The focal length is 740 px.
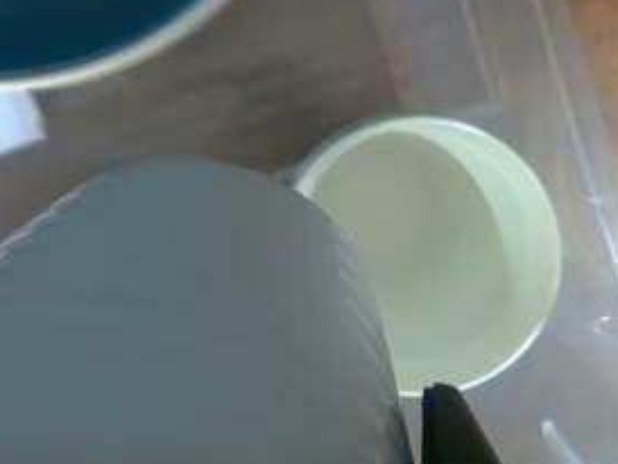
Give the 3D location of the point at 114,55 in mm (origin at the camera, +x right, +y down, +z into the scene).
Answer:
(-59, -55, 232)

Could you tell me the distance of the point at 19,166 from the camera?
304mm

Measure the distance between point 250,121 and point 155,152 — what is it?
4.0 centimetres

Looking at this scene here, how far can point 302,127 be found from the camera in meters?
0.304

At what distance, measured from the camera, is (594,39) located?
0.982ft

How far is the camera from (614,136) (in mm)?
307

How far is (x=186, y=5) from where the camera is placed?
229mm

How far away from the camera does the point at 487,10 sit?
0.296 meters

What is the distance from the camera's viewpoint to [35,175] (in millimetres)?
305

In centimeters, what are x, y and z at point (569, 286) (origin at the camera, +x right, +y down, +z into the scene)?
(11.6, 2.4, 31.9)

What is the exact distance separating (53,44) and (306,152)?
0.104m

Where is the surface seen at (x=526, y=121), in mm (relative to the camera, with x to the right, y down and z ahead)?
(94, -48, 305)

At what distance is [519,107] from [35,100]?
0.642 feet

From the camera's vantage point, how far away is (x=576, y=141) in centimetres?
30.7

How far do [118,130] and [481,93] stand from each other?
14.8 cm

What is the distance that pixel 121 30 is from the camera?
242 millimetres
